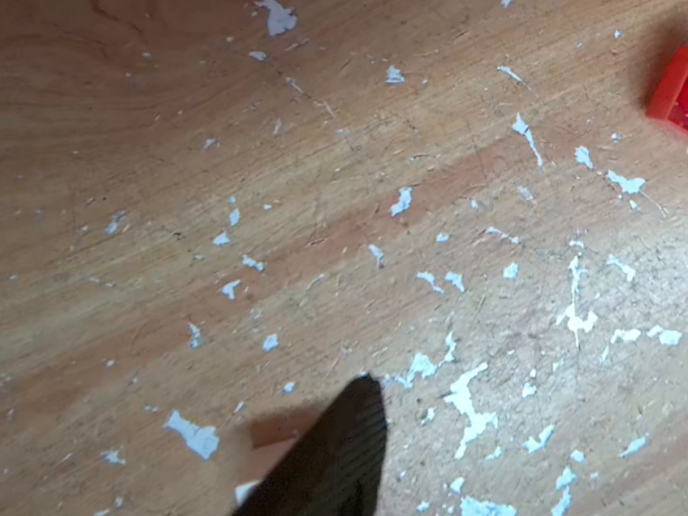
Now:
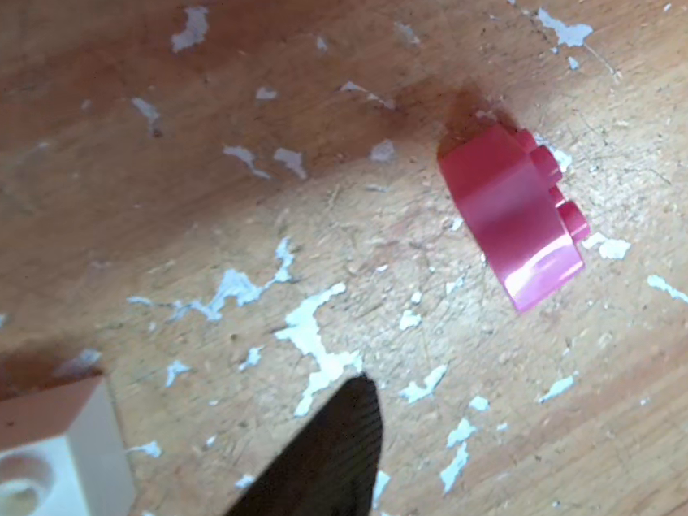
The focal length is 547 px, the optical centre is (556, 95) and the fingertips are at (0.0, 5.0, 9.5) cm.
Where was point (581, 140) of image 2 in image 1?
[641, 258]
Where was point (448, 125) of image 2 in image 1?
[552, 252]
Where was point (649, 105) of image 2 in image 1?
out of view
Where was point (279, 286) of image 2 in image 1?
[447, 365]
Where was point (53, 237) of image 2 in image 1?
[322, 333]
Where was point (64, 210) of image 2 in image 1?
[329, 316]
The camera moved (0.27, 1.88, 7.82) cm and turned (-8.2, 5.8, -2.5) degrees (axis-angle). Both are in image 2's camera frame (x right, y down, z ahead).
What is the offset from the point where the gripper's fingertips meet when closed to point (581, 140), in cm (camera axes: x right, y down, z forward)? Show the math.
Match in image 1: (641, 258)
Lens distortion: small, but non-square pixels can throw off triangulation
Estimated depth ~ 15.9 cm
Right of the camera = (x - centre x) * depth / focal length = (581 - 556) * 15.9 / 547 = 0.7 cm
Down from the camera = (y - centre y) * depth / focal length = (140 - 95) * 15.9 / 547 = 1.3 cm
Offset = (right, down, depth) - fingertips = (0.7, 1.3, 15.9) - (0.0, 5.0, 9.5) = (0.7, -3.7, 6.4) cm
Between the fingers? no
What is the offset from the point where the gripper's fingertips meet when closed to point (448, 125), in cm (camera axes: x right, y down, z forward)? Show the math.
Match in image 1: (552, 252)
Lens distortion: small
Corrected for the turn = (552, 252) rotated by (8.2, -5.8, 2.5) degrees = (492, 169)
Parallax in x = 492 - 448 = 44 px
Pixels from centre = 492 - 556 = -64 px
Depth = (focal length * move right - pixels from centre * move ahead) / parallax = (547 * 0.27 - (-64) * 7.82) / 44 = (147.69 - (-500.48)) / 44 = 648.17 / 44 = 14.7 cm
Right of the camera = (x - centre x) * depth / focal length = (448 - 556) * 14.7 / 547 = -2.9 cm
Down from the camera = (y - centre y) * depth / focal length = (125 - 95) * 14.7 / 547 = 0.8 cm
Offset = (right, down, depth) - fingertips = (-2.9, 0.8, 14.7) - (0.0, 5.0, 9.5) = (-2.9, -4.2, 5.2) cm
Between the fingers? no
